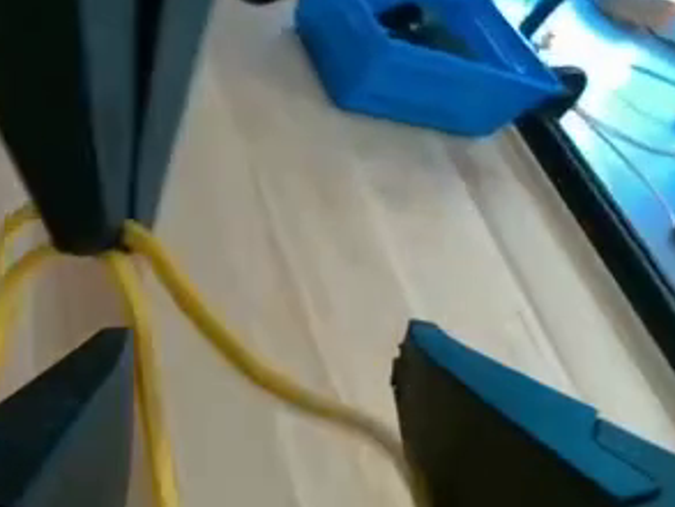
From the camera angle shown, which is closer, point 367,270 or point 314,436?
point 314,436

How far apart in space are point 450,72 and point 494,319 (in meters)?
0.146

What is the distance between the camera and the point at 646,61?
4349 millimetres

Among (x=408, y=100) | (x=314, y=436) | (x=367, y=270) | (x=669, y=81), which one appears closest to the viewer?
(x=314, y=436)

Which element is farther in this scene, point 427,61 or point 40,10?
point 427,61

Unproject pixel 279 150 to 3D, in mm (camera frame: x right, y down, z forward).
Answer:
(-30, -52, 382)

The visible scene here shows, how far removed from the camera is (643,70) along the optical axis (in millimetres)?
4223

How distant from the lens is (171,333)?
0.268 meters

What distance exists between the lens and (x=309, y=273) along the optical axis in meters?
0.334

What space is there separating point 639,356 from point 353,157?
19.0 cm

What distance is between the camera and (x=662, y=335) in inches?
18.29

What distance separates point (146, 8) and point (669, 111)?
4.201m

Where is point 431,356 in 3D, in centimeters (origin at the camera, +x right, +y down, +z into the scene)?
(1.1, 1.2, 9.5)

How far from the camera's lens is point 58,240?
106mm

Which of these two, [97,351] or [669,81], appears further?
[669,81]

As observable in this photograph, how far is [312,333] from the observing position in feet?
1.016

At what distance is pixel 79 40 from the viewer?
0.097 m

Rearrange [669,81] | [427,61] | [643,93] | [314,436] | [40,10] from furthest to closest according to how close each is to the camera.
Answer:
[669,81] > [643,93] > [427,61] > [314,436] > [40,10]

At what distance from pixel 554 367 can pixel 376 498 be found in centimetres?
15.1

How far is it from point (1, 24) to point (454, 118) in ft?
1.337

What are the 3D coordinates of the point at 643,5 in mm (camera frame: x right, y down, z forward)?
(1646, -1364, 4403)

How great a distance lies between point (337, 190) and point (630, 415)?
0.181 meters

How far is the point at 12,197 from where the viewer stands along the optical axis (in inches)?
10.39
